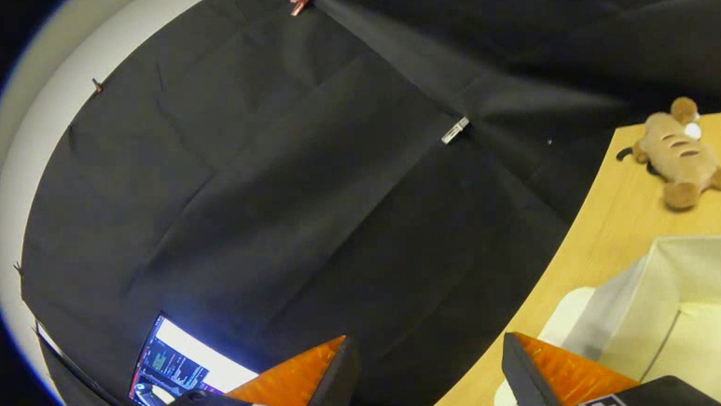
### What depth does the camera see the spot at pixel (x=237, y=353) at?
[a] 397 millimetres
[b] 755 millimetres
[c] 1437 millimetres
b

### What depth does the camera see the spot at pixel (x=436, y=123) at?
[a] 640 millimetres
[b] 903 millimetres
b

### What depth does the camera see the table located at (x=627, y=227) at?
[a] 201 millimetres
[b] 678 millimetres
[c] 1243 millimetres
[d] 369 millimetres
d

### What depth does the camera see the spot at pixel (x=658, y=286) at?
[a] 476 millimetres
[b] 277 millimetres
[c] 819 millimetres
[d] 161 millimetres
d

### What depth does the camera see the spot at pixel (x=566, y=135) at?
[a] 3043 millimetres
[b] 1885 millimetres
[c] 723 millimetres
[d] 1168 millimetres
c

